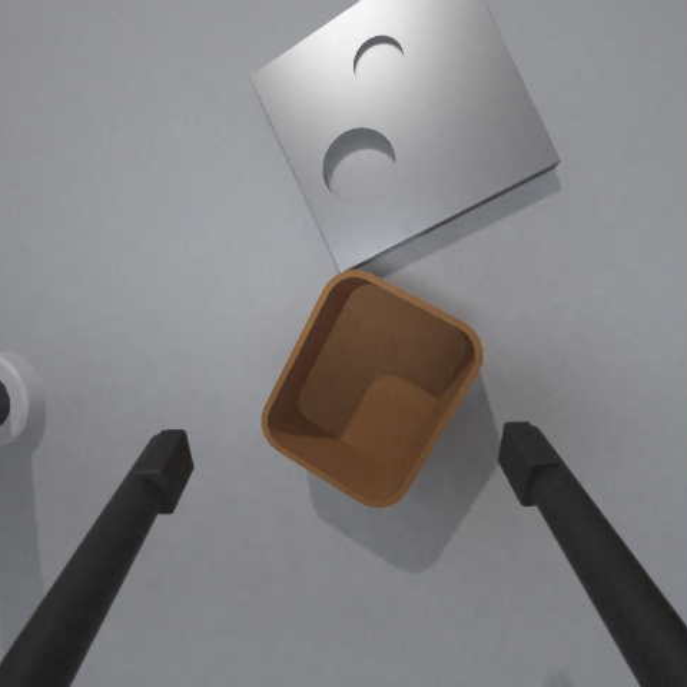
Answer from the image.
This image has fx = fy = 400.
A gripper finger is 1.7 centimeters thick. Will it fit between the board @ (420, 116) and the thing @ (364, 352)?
no
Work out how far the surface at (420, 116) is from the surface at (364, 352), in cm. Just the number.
17.4
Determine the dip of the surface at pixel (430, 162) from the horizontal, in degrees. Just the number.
0
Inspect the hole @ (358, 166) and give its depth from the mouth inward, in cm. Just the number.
1.2
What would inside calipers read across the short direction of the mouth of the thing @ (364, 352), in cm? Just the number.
9.7
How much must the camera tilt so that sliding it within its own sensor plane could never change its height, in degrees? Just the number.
13
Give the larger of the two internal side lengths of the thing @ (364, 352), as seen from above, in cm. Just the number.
12.2
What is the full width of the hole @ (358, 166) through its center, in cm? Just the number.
5.4
